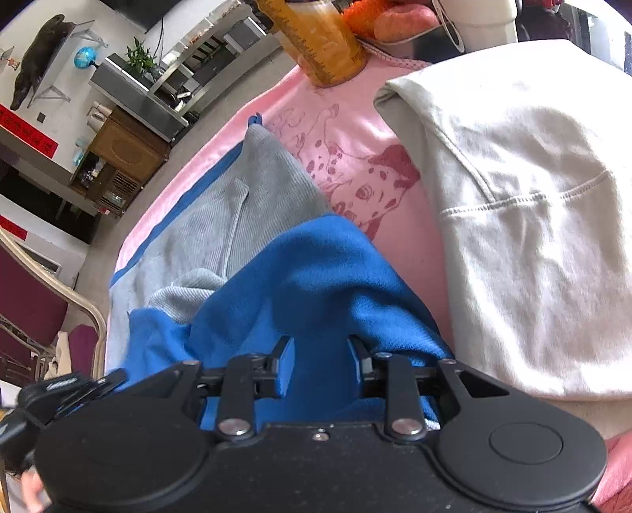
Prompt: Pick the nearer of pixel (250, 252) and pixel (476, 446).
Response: pixel (476, 446)

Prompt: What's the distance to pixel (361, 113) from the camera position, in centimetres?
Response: 28.3

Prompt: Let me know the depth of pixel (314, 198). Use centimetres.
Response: 24.7

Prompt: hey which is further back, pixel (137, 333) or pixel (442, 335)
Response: pixel (137, 333)

